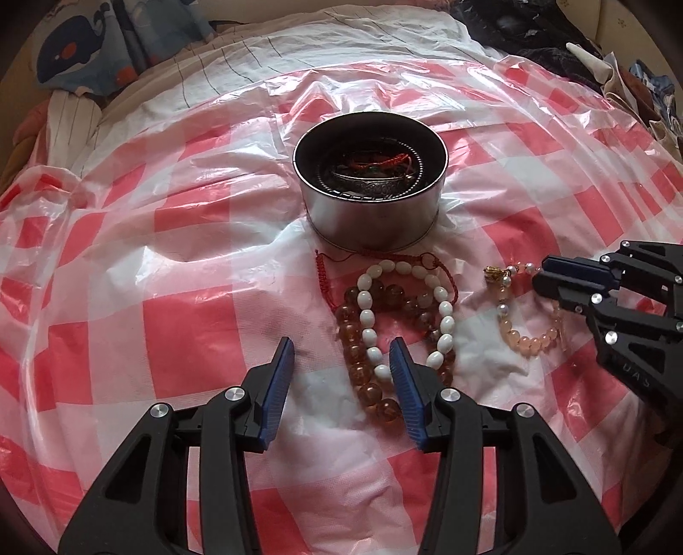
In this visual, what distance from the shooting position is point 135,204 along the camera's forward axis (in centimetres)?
17.0

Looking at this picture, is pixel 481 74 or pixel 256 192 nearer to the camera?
pixel 256 192

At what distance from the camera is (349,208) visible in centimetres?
13.3

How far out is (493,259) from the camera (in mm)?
147

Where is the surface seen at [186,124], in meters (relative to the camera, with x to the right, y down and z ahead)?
(-0.178, -0.179, 0.230)

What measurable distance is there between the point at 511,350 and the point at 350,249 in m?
0.117

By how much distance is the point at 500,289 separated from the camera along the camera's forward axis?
138 millimetres

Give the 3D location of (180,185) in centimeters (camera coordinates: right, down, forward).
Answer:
(-13.2, -7.8, 18.0)

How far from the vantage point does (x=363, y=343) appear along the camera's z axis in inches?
5.21

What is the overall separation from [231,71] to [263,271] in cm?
49.3

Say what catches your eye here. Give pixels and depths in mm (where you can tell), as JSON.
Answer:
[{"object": "white oval-bead bracelet", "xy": [367, 318]}, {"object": "large amber-brown bead bracelet", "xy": [363, 384]}, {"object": "glossy red-and-white checked plastic sheet", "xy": [171, 325], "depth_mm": 118}, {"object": "thin red braided cord", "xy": [322, 278]}, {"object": "round silver metal tin", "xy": [370, 214], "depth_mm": 135}]

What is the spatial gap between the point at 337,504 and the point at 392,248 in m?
0.148

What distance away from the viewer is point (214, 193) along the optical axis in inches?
6.73

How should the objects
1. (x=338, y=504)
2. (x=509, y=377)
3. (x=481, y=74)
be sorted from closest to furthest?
1. (x=338, y=504)
2. (x=509, y=377)
3. (x=481, y=74)

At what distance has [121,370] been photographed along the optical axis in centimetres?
10.6

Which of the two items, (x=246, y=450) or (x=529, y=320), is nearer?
(x=246, y=450)

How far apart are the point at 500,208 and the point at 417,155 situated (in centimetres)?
7.1

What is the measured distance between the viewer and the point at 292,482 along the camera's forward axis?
9.4 centimetres
